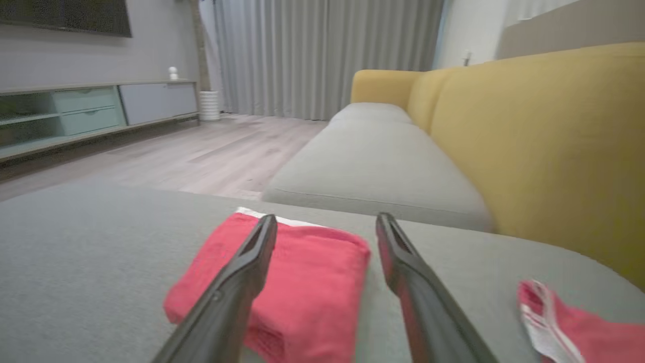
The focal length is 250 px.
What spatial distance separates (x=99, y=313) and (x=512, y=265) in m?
0.457

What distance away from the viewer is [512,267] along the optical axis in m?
0.311

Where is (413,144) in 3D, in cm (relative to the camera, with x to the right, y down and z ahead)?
(34.2, -21.3, 93.0)

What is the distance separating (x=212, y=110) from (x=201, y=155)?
161.6cm

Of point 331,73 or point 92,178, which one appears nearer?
point 92,178

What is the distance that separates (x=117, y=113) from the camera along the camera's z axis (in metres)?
1.954

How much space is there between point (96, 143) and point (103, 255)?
2.612 m

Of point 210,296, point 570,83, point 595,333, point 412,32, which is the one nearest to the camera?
point 210,296

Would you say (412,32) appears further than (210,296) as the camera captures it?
Yes

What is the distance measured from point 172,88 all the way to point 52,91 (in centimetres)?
107.7

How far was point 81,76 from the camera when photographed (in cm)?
188.5

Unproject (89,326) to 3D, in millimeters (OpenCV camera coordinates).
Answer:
(-204, 109, 206)

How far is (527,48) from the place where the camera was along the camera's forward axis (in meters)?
1.123

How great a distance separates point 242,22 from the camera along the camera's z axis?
337.2 cm

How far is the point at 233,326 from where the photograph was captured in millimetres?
64

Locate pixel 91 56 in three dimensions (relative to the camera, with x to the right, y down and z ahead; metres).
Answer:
(-1.895, -1.194, 1.932)

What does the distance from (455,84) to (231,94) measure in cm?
357.2

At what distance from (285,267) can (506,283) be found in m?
0.254

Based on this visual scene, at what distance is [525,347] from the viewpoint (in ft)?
0.683

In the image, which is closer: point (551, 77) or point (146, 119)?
point (551, 77)

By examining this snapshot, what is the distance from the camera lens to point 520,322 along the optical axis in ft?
0.758

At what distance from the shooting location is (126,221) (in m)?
0.356

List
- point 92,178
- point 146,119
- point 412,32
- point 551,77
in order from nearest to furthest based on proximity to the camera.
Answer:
point 551,77 < point 92,178 < point 146,119 < point 412,32
